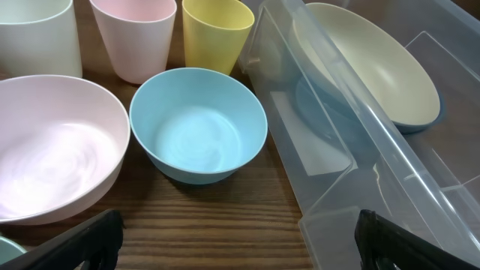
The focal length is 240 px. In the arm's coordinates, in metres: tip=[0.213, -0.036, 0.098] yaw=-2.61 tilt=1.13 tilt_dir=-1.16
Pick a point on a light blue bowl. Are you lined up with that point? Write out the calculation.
Light blue bowl: at (199, 118)
Where the gripper would land, going straight down: (200, 269)
Gap right in the picture ≈ -0.018 m
Gap up in the picture ≈ 0.145 m
Picture right, in the arm's axes = (cos(yaw), sin(yaw)) = (cos(-2.61), sin(-2.61)) = (-0.862, -0.507)
Picture up, in the arm's axes = (-sin(yaw), cos(yaw)) = (0.507, -0.862)
Move = gap right · picture right + gap up · picture up = -0.018 · (-0.862, -0.507) + 0.145 · (0.507, -0.862) = (0.089, -0.116) m
Goal = tip + move = (0.213, -0.036) + (0.089, -0.116) = (0.302, -0.152) m
Distance to move = √(0.089² + (-0.116)²) = 0.146 m
Lined up (within 0.02 m)? 0.146 ≥ 0.02, so no
